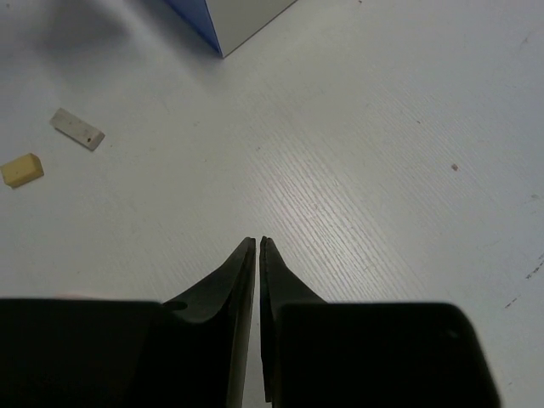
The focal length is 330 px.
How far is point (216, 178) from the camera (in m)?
0.324
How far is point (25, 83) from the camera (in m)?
0.364
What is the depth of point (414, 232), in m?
0.301
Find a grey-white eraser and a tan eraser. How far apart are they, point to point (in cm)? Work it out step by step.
Grey-white eraser: at (77, 129), depth ≈ 33.5 cm
Tan eraser: at (23, 170), depth ≈ 32.6 cm
Gap in the image plane ≈ 6.5 cm
Depth gap = 33.5 - 32.6 = 0.9 cm
Total distance = √(gap in the image plane² + depth gap²) = √(6.5² + 0.9²) = 6.6 cm
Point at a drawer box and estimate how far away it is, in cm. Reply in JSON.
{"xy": [239, 17], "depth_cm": 32.1}
